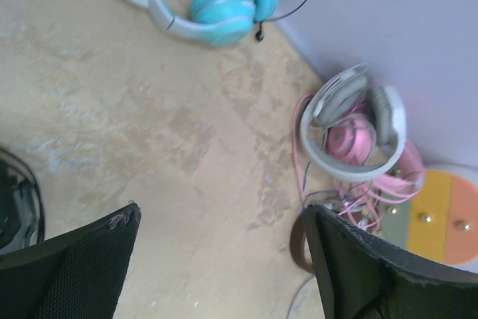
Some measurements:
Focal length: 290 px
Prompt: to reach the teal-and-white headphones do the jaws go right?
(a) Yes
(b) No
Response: b

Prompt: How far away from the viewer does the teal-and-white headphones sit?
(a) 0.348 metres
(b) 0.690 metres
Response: a

